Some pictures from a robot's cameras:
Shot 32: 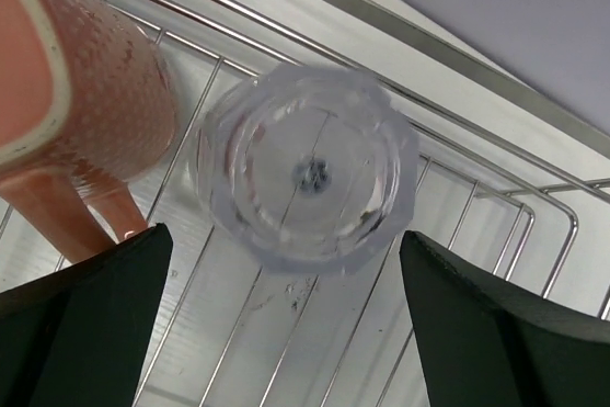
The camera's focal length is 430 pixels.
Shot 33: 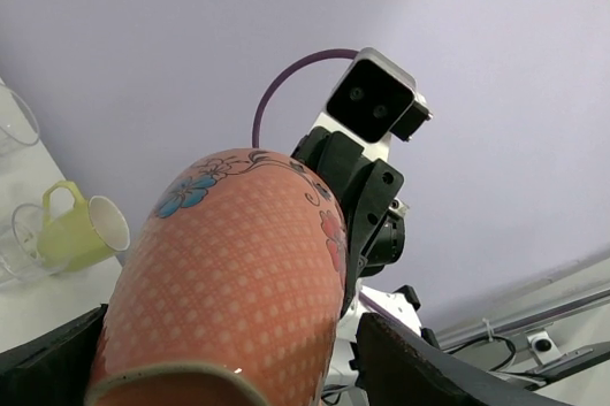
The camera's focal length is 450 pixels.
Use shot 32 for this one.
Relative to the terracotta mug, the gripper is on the right.
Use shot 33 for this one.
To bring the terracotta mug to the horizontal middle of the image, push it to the right.
